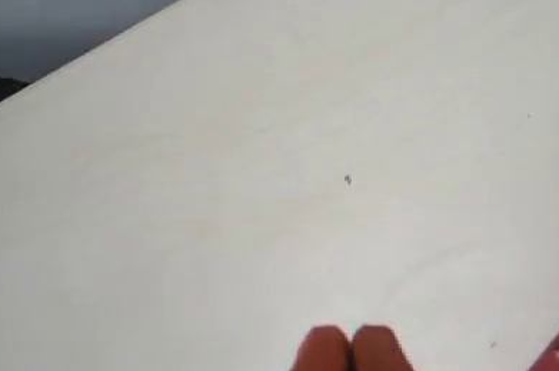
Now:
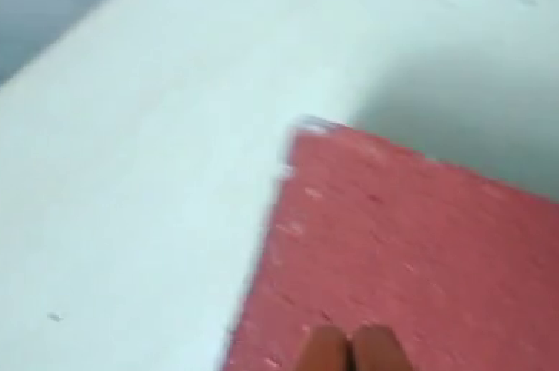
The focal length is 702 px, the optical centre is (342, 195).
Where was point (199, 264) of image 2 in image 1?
[528, 145]
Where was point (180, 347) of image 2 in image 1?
[485, 236]
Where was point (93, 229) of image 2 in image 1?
[406, 78]
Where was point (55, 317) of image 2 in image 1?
[346, 169]
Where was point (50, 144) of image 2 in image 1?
out of view
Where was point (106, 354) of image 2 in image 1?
[397, 222]
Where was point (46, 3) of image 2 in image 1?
out of view
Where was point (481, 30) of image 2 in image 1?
out of view
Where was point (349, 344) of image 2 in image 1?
on the gripper
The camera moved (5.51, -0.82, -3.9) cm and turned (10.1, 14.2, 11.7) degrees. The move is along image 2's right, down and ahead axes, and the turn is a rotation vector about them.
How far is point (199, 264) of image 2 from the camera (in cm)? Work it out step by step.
In image 1: (528, 145)
Lens distortion: small
With the camera's turn undone = (528, 145) rotated by (-10.1, -14.2, -11.7) degrees = (350, 250)
Parallax in x = 350 - 199 = 151 px
Pixels from centre = 350 - 342 = 8 px
Depth = (focal length * move right - pixels from centre * move ahead) / parallax = (702 * 5.51 - 8 * (-3.9)) / 151 = (3868.02 - (-31.2)) / 151 = 3899.22 / 151 = 25.8 cm
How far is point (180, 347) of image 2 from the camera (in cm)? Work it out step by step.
In image 1: (485, 236)
Lens distortion: small
With the camera's turn undone = (485, 236) rotated by (-10.1, -14.2, -11.7) degrees = (329, 348)
Parallax in x = 329 - 180 = 149 px
Pixels from centre = 329 - 342 = -13 px
Depth = (focal length * move right - pixels from centre * move ahead) / parallax = (702 * 5.51 - (-13) * (-3.9)) / 149 = (3868.02 - 50.7) / 149 = 3817.32 / 149 = 25.6 cm
